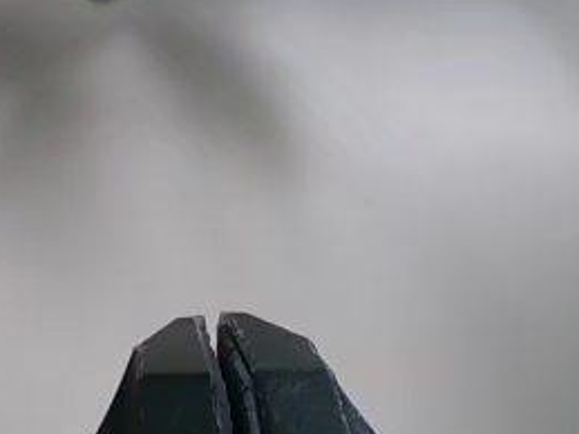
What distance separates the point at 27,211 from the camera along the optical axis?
0.184 metres

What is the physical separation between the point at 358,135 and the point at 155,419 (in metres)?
0.161

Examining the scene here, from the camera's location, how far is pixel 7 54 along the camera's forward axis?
21.4cm

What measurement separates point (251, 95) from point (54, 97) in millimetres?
49

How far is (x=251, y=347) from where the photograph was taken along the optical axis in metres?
0.084

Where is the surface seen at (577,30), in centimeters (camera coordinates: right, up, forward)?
(8.4, 5.5, 28.3)

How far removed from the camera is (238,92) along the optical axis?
0.739 ft

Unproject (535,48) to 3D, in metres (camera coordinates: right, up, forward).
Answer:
(0.069, 0.048, 0.271)

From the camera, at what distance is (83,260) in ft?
0.588

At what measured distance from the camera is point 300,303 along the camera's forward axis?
0.614 ft

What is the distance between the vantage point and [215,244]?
0.191 metres

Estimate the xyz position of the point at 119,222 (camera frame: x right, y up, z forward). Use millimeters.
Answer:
(-37, -1, 189)

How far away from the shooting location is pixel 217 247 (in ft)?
0.627

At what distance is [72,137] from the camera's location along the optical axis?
20.2cm
